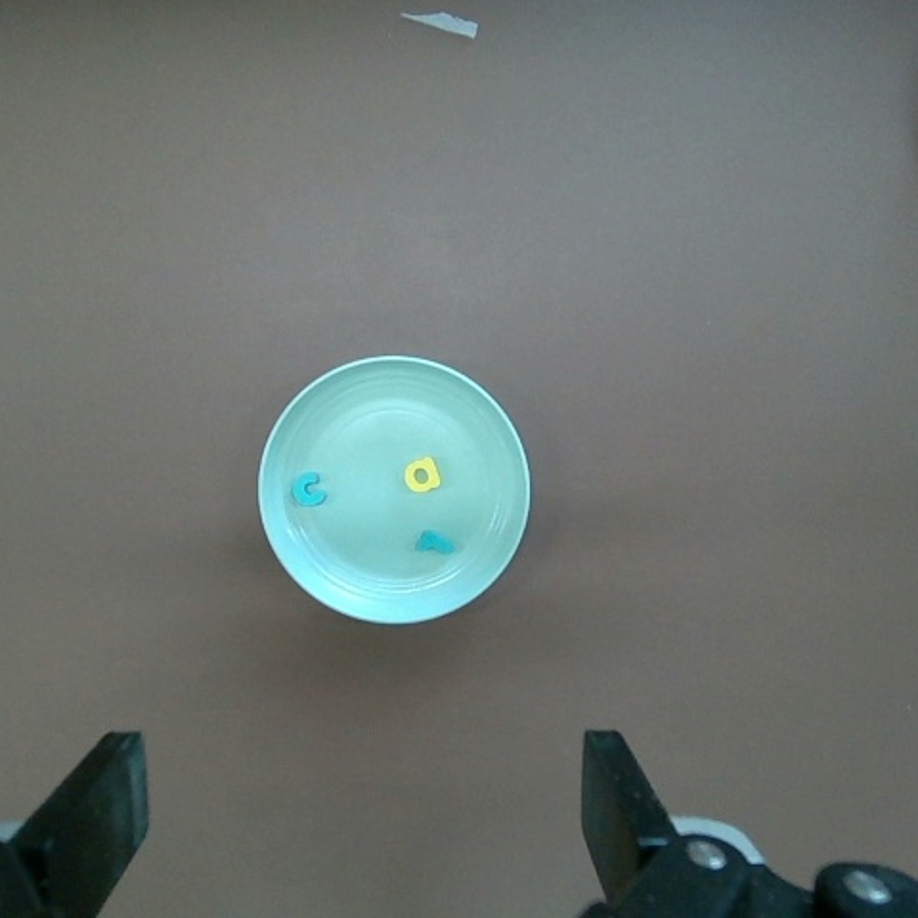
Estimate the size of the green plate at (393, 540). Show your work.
True size ≈ 19.6 cm
Opposite edges: (259, 489), (528, 489)
Apparent size = 528 − 259 = 269 px
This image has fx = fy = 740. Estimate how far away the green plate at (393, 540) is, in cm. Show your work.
Depth = focal length × true size / apparent size = 740 × 19.6 / 269 = 53.9 cm
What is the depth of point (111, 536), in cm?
56.7
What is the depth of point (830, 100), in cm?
52.6
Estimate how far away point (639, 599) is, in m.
0.572
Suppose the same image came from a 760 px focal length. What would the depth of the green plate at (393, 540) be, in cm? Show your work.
Depth = focal length × true size / apparent size = 760 × 19.6 / 269 = 55.4 cm
